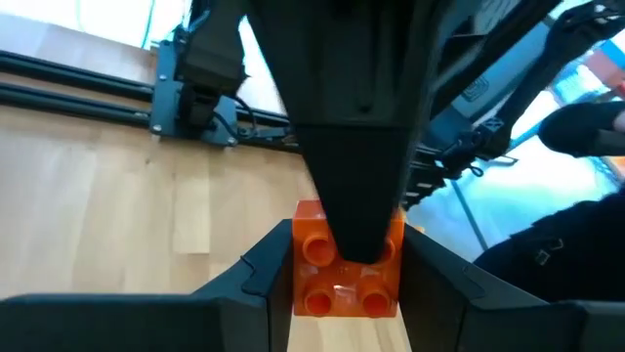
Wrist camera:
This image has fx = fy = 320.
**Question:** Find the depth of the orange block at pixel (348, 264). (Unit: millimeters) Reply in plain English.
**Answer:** Seen from the camera, the orange block at pixel (348, 264) lies at a depth of 93 mm.

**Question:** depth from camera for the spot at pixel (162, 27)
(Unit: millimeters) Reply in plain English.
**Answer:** Seen from the camera, the spot at pixel (162, 27) lies at a depth of 614 mm.

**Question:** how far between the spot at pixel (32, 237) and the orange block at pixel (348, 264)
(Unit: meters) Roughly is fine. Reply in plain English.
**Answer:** Measured in 3D, the distance from the spot at pixel (32, 237) to the orange block at pixel (348, 264) is 0.39 m.

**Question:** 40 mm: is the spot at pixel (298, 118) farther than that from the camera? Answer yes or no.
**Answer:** Yes.

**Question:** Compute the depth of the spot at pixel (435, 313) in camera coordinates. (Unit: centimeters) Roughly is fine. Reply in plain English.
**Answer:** The spot at pixel (435, 313) has a depth from the camera of 7 cm.

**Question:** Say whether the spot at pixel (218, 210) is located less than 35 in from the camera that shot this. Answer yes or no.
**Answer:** Yes.

